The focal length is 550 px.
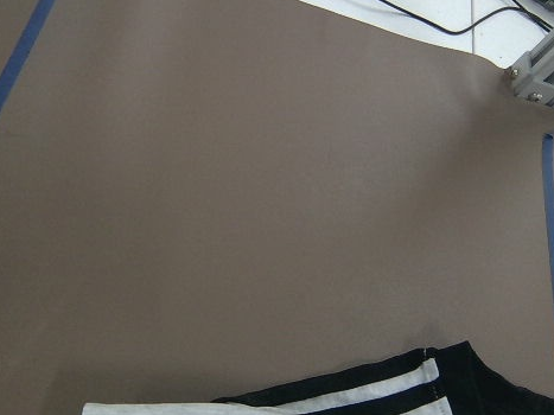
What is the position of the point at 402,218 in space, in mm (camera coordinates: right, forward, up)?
(87, 385, -8)

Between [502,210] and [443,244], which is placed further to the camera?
[502,210]

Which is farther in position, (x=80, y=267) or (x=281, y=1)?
(x=281, y=1)

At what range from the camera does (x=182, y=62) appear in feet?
1.282

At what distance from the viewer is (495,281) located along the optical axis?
1.259ft

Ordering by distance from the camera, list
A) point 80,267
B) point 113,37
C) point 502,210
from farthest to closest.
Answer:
point 502,210 → point 113,37 → point 80,267

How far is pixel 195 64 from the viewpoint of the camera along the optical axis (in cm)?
39.3

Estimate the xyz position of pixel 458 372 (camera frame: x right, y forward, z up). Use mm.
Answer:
(111, 342, -102)

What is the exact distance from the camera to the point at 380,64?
445mm

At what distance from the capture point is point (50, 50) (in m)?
0.364

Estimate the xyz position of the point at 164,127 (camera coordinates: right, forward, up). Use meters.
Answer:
(-0.075, 0.363, 0.053)

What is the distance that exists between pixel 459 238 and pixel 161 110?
224 millimetres

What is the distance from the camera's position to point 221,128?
376 mm

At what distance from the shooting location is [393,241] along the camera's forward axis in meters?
0.375

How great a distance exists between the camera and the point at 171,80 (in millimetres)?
382

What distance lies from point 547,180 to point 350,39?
0.191 metres

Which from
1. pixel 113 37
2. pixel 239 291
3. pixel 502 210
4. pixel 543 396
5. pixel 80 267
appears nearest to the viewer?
pixel 80 267

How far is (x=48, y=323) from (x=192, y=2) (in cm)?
25.9

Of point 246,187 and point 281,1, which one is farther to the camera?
point 281,1

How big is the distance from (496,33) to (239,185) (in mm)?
473

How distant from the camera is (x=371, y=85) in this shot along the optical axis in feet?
1.419

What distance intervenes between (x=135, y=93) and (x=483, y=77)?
0.946ft

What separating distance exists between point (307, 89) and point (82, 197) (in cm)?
18.4
